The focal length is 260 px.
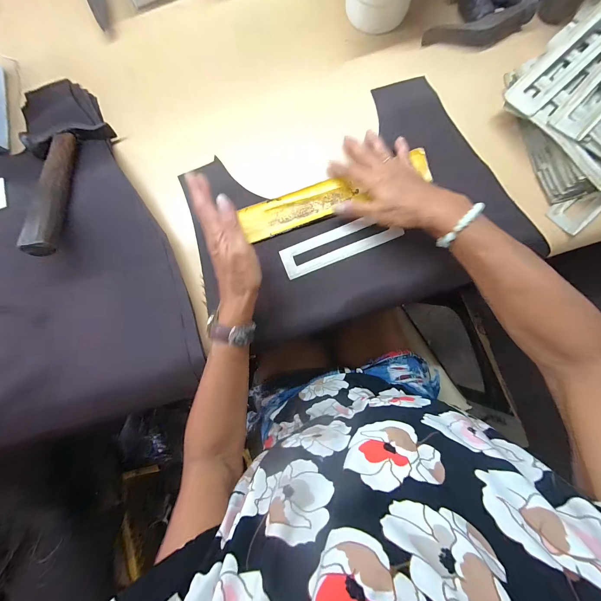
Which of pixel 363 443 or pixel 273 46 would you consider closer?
pixel 363 443

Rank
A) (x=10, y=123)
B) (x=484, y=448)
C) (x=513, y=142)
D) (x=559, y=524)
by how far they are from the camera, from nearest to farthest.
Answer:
1. (x=559, y=524)
2. (x=484, y=448)
3. (x=513, y=142)
4. (x=10, y=123)

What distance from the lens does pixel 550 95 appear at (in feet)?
1.00

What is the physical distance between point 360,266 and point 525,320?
0.20 meters

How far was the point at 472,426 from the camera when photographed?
9.62 inches

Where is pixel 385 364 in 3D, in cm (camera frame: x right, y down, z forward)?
(14.8, 11.2, 45.9)

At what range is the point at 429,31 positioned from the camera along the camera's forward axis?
346mm

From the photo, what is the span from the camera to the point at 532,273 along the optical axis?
0.23m

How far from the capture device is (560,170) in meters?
0.32

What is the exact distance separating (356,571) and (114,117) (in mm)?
555

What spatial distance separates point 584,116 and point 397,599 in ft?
1.58

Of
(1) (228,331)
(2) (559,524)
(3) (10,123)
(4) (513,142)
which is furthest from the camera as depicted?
(3) (10,123)

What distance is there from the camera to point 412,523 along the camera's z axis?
169 millimetres

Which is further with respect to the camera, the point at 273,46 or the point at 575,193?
the point at 273,46

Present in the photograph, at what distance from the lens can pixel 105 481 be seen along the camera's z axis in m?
0.94

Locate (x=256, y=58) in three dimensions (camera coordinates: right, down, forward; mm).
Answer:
(-69, -384, 417)

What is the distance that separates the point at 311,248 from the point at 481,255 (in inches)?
7.52

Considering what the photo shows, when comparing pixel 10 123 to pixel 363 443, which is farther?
pixel 10 123

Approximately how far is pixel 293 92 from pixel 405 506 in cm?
56.8

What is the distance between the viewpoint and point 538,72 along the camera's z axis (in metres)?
0.31

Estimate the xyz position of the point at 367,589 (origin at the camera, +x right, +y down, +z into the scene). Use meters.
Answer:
(0.034, 0.147, 0.134)

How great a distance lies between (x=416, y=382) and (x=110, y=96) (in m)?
0.63

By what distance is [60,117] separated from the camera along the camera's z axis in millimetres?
361
